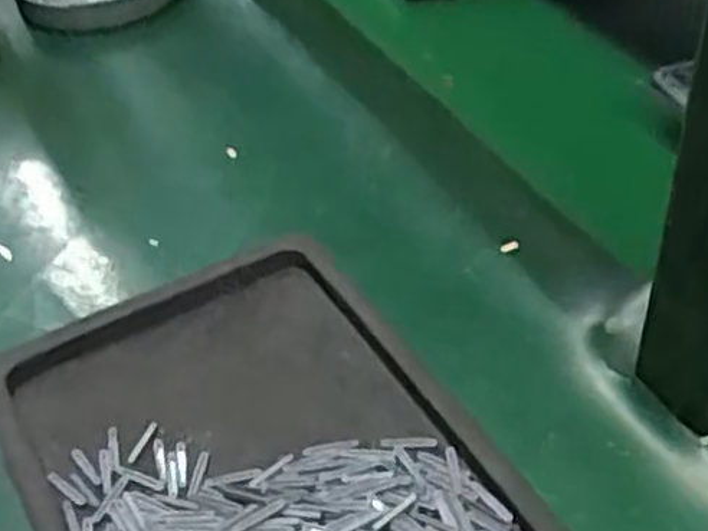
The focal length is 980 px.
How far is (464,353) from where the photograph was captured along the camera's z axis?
16.94 inches

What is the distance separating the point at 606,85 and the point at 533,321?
19.5 centimetres

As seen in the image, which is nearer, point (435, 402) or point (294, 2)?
point (435, 402)

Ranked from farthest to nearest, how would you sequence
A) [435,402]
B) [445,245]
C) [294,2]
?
1. [294,2]
2. [445,245]
3. [435,402]

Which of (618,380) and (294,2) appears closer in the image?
(618,380)

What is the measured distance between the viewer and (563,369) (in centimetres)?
40.0

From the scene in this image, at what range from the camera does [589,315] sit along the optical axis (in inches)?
16.43

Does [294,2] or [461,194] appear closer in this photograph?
[461,194]

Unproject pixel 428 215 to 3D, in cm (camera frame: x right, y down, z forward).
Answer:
(3.9, -2.5, 51.0)

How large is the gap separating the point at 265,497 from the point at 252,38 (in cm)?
37.2

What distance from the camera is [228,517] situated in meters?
0.344

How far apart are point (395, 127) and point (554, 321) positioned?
183 mm

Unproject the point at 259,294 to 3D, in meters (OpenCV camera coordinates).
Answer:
(-0.041, 0.013, 0.433)

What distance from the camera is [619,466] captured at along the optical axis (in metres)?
0.358

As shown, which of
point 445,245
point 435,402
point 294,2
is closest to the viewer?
point 435,402

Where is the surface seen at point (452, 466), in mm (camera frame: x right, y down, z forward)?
(36, 74, 351)

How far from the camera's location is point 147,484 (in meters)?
0.364

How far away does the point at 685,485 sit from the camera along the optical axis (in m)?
0.345

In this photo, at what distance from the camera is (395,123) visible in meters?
0.561

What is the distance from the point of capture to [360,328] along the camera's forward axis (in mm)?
404

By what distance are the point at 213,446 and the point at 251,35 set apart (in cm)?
34.6

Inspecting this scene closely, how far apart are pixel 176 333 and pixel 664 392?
0.677 ft

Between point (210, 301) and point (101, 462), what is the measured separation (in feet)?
0.299
